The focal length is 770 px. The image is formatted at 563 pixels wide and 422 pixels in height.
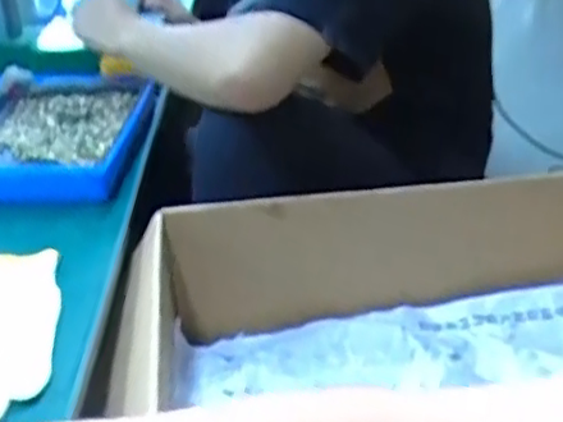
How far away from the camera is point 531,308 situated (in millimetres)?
859

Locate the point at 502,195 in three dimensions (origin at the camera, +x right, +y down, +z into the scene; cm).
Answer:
(23.7, -1.7, 84.2)

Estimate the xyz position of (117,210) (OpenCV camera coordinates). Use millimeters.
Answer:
(-178, -1, 833)

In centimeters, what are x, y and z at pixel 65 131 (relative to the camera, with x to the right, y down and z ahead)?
(-29.3, -10.9, 104.2)

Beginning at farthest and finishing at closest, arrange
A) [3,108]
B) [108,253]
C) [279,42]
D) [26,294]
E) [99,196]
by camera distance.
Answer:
[3,108]
[279,42]
[99,196]
[108,253]
[26,294]

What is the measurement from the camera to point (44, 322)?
65.6 centimetres

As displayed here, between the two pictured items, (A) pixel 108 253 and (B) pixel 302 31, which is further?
(B) pixel 302 31

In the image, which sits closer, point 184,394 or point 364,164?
point 184,394

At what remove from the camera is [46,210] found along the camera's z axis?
0.855 meters

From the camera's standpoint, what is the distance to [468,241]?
0.907m

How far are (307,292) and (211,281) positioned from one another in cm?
12.2

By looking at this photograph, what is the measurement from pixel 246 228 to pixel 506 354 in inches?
12.11

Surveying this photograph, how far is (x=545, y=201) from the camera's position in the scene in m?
0.847

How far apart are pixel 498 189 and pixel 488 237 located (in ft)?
0.265

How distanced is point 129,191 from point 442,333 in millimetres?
376

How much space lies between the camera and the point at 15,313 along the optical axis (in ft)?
2.177

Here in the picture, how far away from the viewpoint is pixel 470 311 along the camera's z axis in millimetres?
864

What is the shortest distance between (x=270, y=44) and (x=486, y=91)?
14.99 inches

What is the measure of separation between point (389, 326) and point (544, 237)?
21.0 cm

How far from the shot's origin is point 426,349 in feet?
2.768

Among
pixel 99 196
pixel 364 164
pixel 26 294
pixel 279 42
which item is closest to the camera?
pixel 26 294

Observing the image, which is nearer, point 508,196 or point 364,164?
point 508,196

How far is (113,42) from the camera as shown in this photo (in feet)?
3.470
